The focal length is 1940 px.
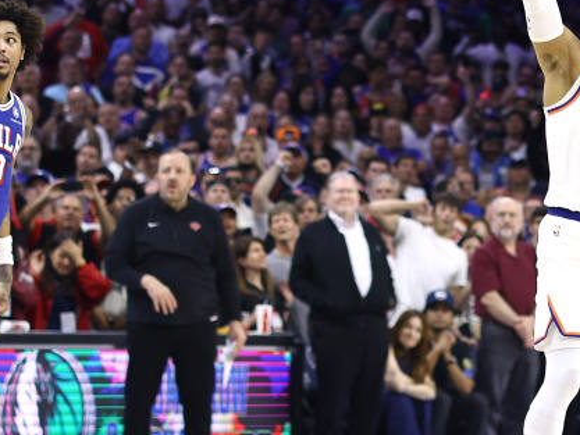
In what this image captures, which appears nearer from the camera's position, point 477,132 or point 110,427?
point 110,427

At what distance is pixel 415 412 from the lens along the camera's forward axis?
15.7m

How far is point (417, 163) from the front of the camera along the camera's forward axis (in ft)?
59.8

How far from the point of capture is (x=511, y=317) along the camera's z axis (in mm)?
15664

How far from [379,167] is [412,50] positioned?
5270 mm

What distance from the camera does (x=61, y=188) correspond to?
15.0m

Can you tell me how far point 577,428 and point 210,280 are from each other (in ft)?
14.9

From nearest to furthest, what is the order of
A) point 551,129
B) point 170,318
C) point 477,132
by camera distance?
point 551,129, point 170,318, point 477,132

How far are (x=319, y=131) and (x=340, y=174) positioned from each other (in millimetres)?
3239

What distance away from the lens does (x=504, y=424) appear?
1607 centimetres

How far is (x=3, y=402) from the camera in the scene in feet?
44.7

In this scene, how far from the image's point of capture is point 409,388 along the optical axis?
1561 cm

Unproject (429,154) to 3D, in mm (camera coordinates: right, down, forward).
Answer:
(1433, -645, 19965)

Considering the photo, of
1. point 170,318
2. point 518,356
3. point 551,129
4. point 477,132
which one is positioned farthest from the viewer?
point 477,132

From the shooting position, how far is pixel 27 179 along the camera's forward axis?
52.2 feet

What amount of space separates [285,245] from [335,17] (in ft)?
24.8

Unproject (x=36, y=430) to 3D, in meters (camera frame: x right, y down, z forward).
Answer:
(-1.78, 1.50, 13.79)

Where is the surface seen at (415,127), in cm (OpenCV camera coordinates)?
(131, -94, 2021)

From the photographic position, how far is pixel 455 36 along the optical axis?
928 inches

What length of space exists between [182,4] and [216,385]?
725cm

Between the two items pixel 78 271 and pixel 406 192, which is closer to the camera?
pixel 78 271

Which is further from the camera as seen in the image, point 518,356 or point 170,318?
point 518,356

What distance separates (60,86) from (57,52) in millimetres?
999
